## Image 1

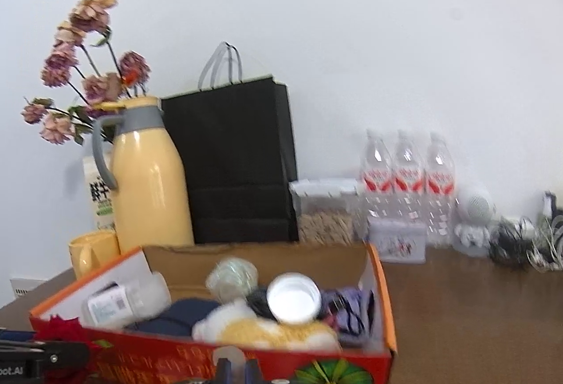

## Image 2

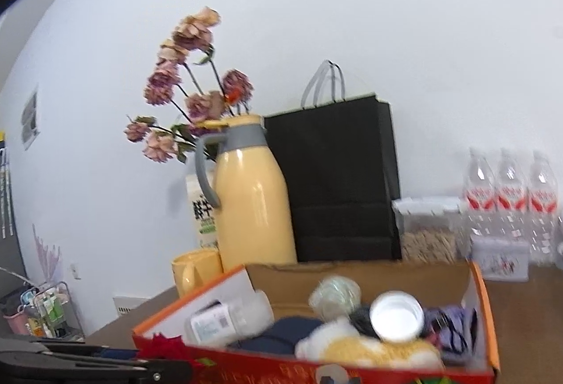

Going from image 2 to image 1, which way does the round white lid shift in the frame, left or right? Left
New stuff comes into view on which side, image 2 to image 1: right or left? Right
